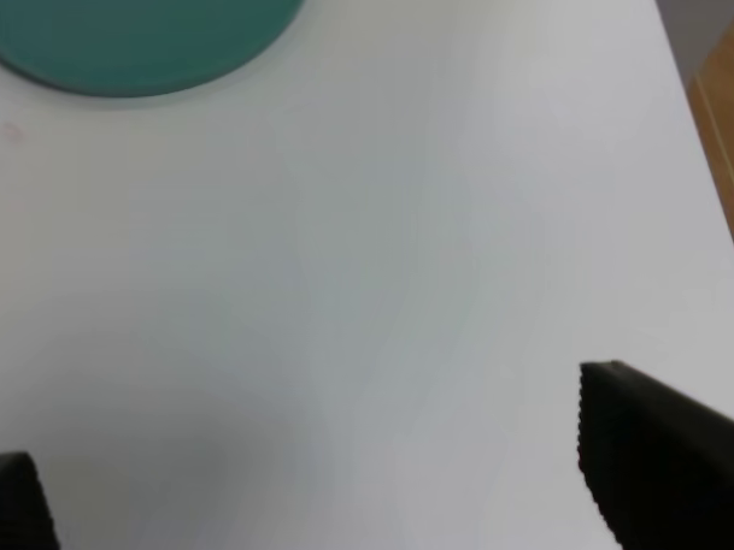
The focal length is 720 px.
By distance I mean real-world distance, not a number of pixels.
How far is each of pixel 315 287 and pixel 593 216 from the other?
124 mm

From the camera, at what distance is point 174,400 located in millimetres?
274

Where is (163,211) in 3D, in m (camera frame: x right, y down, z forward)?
(-0.087, -0.027, 0.309)

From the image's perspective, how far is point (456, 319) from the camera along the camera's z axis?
0.294m

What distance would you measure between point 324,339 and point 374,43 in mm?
153

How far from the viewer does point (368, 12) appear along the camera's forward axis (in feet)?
1.182

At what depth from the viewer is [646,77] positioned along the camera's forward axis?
34.9cm

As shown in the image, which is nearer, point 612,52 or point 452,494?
point 452,494

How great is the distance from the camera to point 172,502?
0.834 ft

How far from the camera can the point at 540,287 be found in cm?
30.1

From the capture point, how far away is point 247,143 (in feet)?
1.067

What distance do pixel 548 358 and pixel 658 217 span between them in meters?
0.084

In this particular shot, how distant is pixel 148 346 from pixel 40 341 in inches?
1.62

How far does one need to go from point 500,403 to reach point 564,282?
0.059m

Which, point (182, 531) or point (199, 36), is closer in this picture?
point (182, 531)

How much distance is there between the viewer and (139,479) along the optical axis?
0.257m

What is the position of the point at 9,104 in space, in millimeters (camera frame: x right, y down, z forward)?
(-161, -77, 327)

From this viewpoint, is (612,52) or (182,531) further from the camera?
(612,52)

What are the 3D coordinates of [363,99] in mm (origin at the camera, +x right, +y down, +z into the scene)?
(-2, -82, 338)

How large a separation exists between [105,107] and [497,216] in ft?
0.597

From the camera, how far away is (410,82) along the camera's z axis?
13.51 inches
